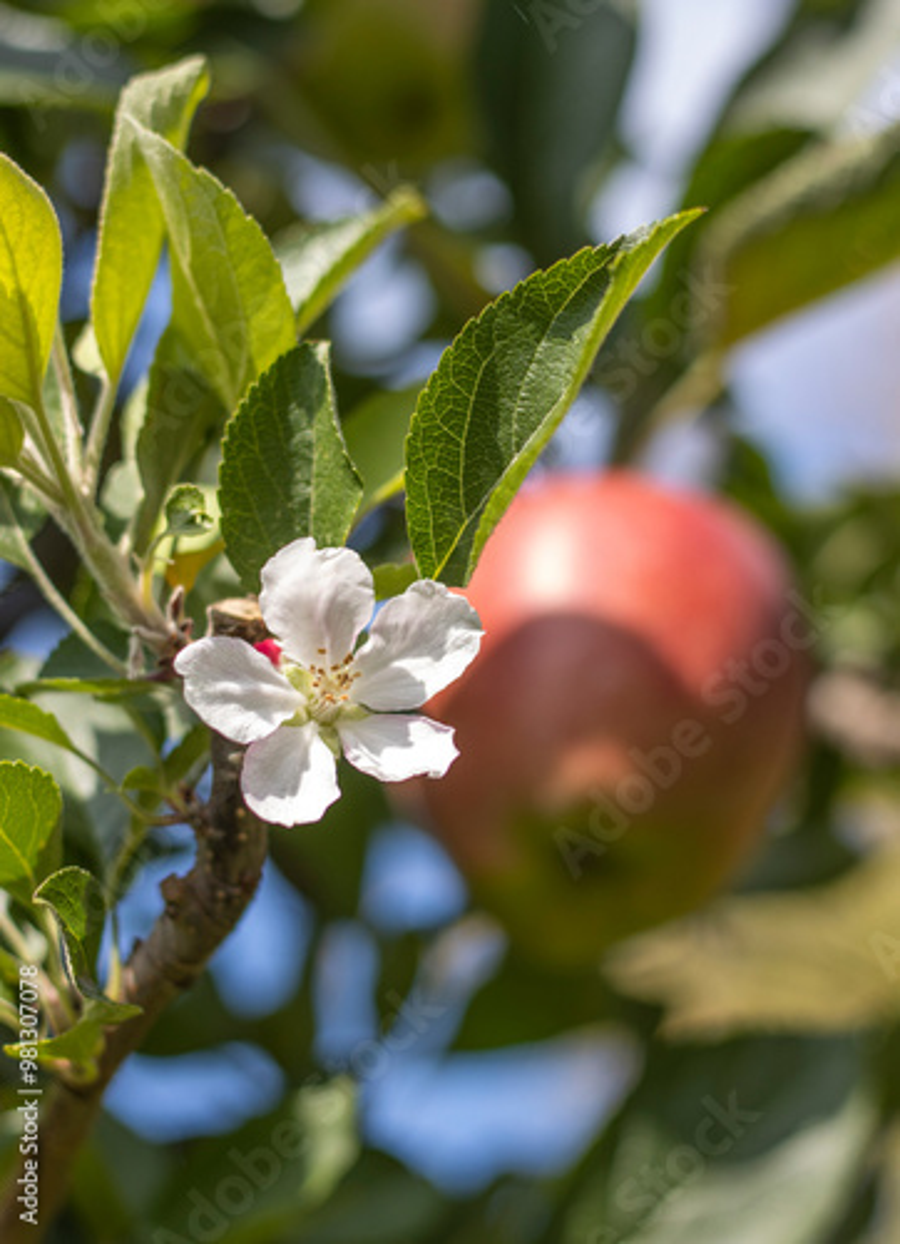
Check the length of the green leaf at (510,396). It comes to about 2.3 inches.
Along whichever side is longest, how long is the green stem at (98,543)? Approximately 1.6 inches.
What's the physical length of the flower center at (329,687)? Roughly 0.4 inches.
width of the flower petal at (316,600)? roughly 0.6 inches
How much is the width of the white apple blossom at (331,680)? Roughly 1.4 inches.
